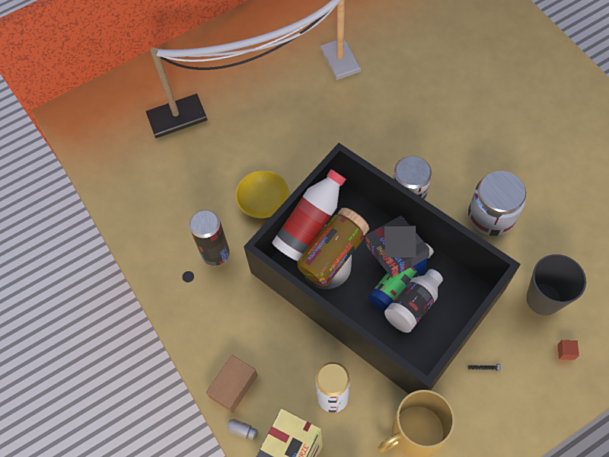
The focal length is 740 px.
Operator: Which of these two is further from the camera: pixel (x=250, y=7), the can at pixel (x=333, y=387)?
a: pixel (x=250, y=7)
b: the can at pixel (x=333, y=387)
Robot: a
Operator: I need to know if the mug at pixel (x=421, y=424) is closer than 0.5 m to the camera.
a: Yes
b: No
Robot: b
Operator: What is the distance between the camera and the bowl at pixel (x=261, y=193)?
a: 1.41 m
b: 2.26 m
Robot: a
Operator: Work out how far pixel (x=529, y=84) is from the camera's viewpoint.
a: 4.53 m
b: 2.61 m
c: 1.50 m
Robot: c
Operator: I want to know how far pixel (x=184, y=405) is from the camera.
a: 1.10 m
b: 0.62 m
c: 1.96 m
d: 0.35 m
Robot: c
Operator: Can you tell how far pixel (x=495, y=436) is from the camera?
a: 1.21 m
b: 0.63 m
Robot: a
